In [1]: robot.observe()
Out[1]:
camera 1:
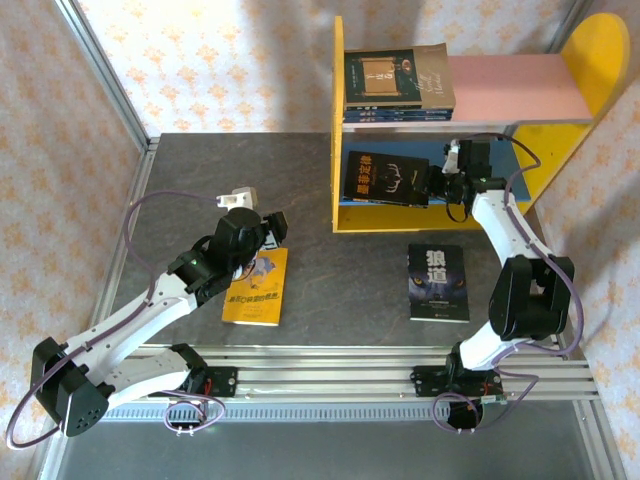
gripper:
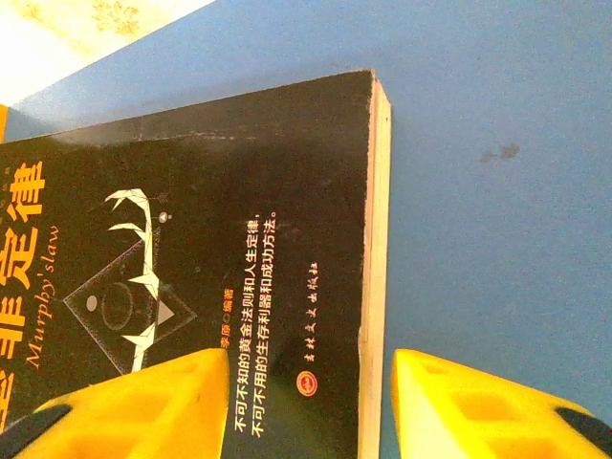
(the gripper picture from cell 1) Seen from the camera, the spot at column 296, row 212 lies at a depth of 104 mm.
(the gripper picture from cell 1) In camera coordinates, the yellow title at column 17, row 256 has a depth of 164 mm.
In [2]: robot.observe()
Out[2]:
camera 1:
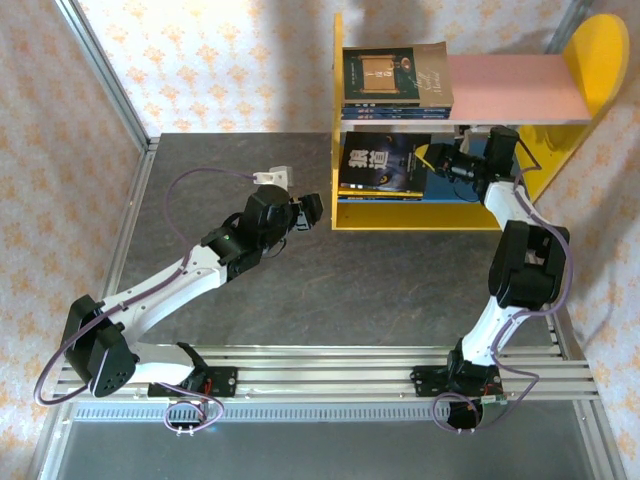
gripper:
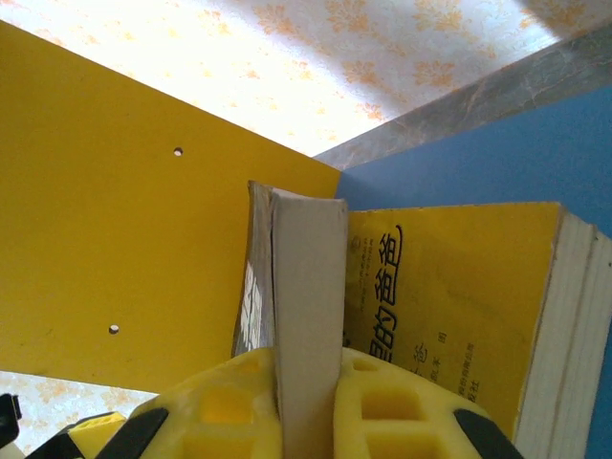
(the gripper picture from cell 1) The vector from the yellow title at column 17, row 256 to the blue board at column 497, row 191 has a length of 193 mm.
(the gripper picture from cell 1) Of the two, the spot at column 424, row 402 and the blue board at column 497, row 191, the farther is the blue board at column 497, row 191.
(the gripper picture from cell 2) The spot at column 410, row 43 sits 404 mm from the camera.
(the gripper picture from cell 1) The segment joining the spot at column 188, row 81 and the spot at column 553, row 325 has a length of 168 mm.
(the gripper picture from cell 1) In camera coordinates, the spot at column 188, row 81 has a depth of 172 mm.
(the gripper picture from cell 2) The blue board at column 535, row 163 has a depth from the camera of 152 mm.
